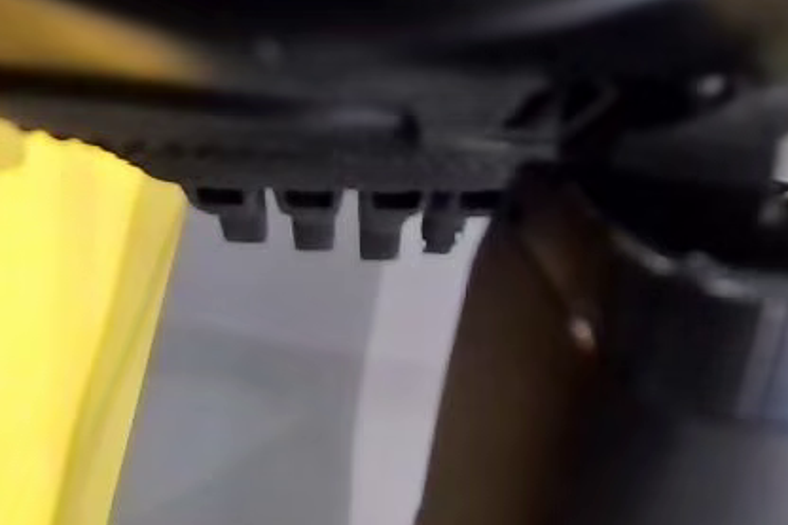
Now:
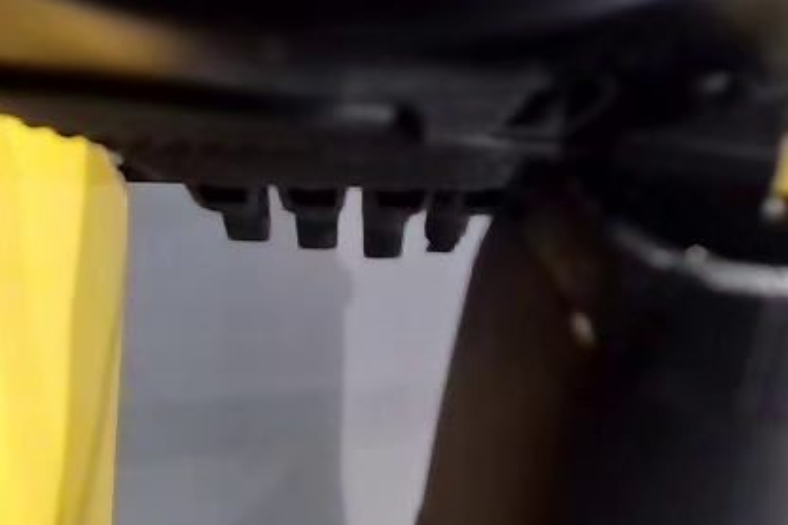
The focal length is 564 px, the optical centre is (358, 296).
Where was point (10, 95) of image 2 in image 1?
on the gripper
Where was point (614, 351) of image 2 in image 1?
on the gripper
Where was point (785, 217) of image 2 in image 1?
on the gripper
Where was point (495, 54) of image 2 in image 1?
on the gripper
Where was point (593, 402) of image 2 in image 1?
on the gripper
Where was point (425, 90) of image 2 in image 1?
on the gripper
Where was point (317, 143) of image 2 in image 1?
on the gripper
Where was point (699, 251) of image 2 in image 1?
on the gripper
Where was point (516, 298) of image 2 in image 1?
on the gripper
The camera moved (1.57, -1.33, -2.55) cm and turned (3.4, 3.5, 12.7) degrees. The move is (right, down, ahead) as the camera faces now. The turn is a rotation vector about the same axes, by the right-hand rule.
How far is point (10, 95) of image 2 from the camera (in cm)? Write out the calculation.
Same point in image 1: it moves with the camera, so can't triangulate
Depth ~ 5.4 cm
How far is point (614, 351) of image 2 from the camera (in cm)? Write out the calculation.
Same point in image 1: it moves with the camera, so can't triangulate
Depth ~ 5.0 cm
